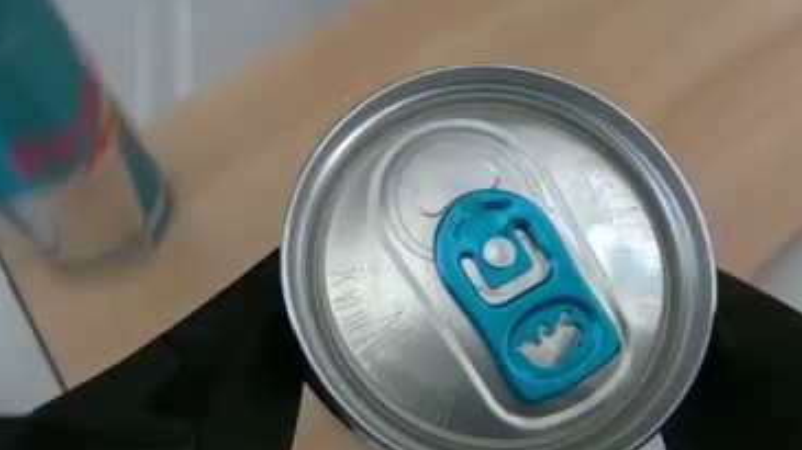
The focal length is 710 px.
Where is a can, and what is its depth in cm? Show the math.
Location: (499, 266)
Edge pixels: (306, 353), (692, 198)
Size in pixels = √((692 − 306)² + (353 − 198)²) = 416 px
True size ≈ 5.1 cm
Depth = focal length × true size / size in pixels = 710 × 5.1 / 416 = 8.7 cm
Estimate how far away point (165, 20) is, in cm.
39.2
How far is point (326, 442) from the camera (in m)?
0.22
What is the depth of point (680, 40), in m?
0.31
